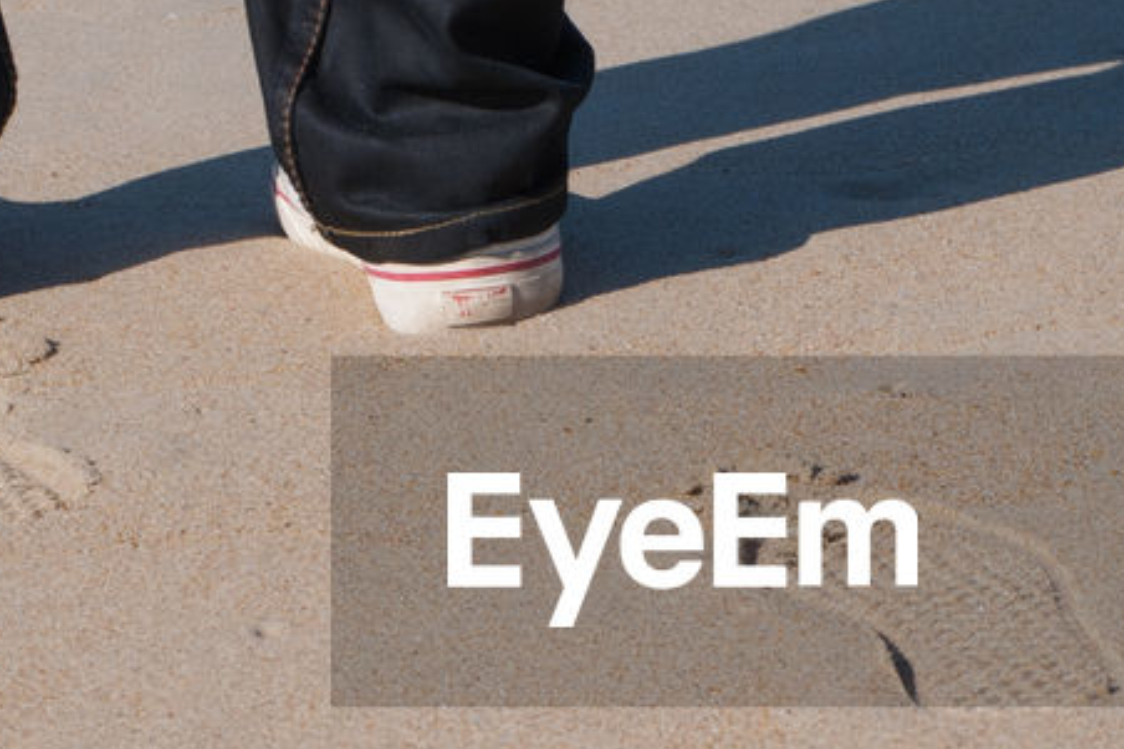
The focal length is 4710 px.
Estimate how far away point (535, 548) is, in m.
2.717
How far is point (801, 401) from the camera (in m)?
2.875
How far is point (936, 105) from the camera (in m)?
3.370
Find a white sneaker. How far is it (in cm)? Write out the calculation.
Pixel: (441, 282)
Opposite edges: (282, 230), (555, 299)
Size in pixels = sqrt((555 - 282)**2 + (299 - 230)**2) = 282 px
Actual size ~ 17.8 cm
Distance from the camera = focal length * actual size / size in pixels = 4710 * 17.8 / 282 = 297.3 cm
